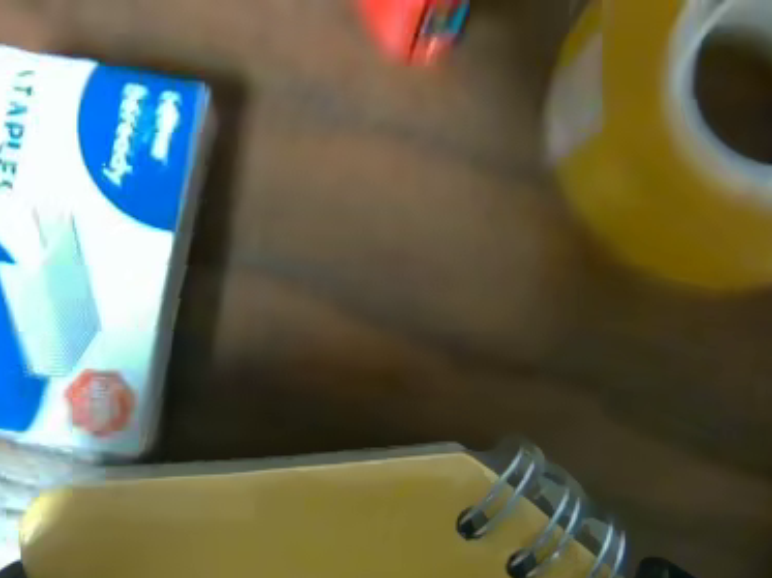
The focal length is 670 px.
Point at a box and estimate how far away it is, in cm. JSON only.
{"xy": [50, 344], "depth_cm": 8.8}
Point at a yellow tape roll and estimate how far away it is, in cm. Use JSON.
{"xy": [725, 220], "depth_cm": 8.9}
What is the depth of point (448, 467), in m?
0.077
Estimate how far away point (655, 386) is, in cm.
10.7
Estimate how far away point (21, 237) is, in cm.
8.9
